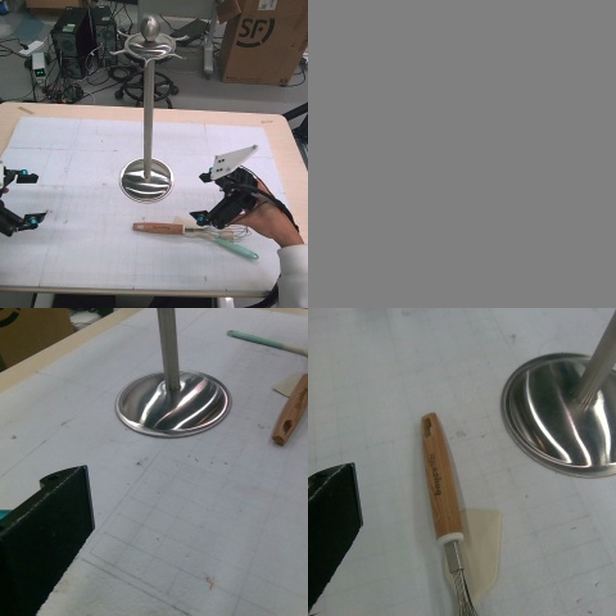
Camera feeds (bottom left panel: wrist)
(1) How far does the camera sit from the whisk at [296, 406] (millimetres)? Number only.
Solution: 296
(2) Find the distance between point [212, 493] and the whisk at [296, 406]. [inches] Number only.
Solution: 5.8
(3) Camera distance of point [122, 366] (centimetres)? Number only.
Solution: 43.8
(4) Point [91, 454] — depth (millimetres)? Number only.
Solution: 309
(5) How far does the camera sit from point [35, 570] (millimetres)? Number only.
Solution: 70
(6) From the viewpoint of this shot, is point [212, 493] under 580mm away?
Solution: Yes
